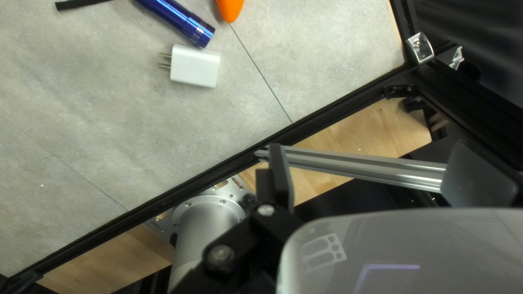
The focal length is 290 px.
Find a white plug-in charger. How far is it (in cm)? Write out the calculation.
Location: (193, 66)
Endpoints: (185, 82), (191, 48)
Size in the image = √((191 − 185)² + (82 − 48)²) = 35 px
Real size ≈ 4.1 cm
Distance = focal length × real size / size in the image = 290 × 4.1 / 35 = 34.0 cm
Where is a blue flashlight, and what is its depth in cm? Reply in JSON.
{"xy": [195, 28], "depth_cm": 30.7}
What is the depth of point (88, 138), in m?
0.397
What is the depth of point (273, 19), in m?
0.329
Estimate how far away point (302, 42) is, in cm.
34.5
